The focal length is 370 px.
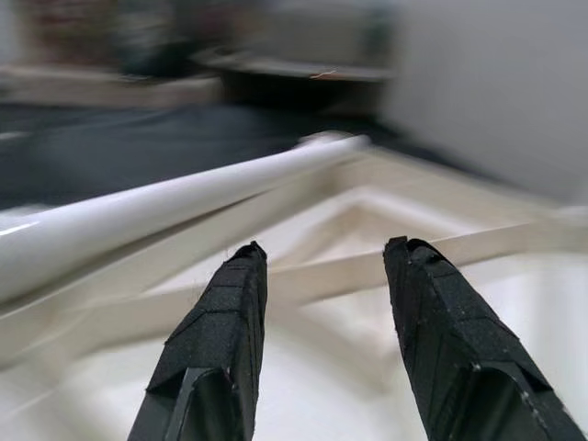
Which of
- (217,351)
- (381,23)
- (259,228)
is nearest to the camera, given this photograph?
(217,351)

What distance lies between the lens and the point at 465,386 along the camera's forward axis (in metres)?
0.06

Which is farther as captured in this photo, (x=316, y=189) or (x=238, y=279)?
(x=316, y=189)

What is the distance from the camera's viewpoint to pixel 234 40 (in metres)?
0.80

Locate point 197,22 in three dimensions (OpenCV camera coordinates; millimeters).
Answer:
(-233, -473, 898)

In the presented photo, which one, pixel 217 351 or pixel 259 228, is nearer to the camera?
pixel 217 351

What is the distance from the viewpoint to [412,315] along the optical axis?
0.08 meters

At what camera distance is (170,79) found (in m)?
0.93

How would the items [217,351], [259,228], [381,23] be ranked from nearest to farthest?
1. [217,351]
2. [259,228]
3. [381,23]

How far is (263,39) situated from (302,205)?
20.78 inches

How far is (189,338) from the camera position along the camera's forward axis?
2.57 inches

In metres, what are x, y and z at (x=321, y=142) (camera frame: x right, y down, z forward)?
(0.028, -0.076, 0.381)

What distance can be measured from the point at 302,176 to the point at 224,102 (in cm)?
51.5

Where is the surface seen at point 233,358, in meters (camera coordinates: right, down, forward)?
(-0.010, 0.023, 0.062)

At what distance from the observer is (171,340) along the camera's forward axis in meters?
0.07

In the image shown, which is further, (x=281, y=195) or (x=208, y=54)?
(x=208, y=54)

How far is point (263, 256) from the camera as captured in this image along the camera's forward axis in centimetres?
9.7

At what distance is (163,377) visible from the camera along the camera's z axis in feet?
0.20

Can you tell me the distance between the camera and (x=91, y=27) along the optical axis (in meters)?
0.83

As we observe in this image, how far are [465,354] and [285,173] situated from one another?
27.2 centimetres

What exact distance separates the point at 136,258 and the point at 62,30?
2.810 feet
